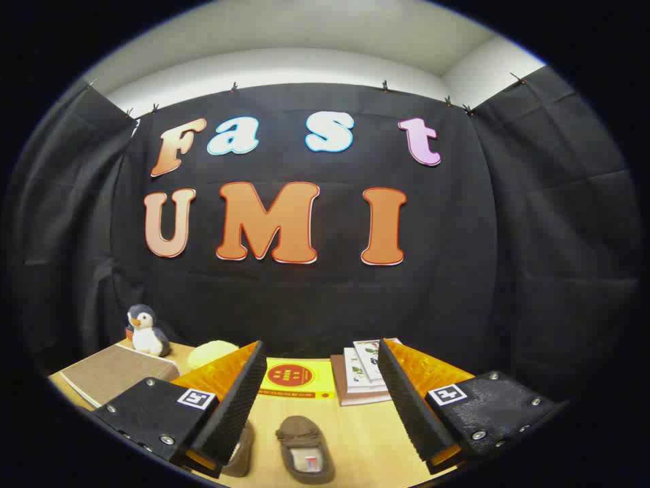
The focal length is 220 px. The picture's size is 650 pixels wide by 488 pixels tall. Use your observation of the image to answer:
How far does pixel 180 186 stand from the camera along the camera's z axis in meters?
0.772

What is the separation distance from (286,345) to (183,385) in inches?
30.11

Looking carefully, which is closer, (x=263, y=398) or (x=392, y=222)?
(x=263, y=398)

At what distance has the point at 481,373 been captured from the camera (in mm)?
708

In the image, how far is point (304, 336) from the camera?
750 mm

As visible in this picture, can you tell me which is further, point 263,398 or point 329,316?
point 329,316

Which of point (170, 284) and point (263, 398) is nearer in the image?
point (263, 398)

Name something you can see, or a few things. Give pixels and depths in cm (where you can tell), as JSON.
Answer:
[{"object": "wooden table", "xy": [363, 434]}, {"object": "grey-brown flat box", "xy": [115, 374]}, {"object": "penguin plush", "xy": [146, 333], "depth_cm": 48.0}, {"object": "brown slipper-style shoe", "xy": [305, 446]}]

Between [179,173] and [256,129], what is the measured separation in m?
0.398

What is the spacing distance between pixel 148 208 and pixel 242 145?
0.536 metres

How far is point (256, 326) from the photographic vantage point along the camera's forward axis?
0.748m

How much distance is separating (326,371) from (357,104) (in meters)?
1.167

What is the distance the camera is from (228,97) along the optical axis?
0.806 m

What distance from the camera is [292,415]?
352 mm

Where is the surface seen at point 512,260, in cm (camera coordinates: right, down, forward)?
(78.5, 6.8, 68.5)

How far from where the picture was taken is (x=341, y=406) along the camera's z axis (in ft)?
1.292

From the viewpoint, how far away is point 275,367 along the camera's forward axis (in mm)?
535

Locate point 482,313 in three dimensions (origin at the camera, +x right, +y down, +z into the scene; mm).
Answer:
(689, 337, 747)
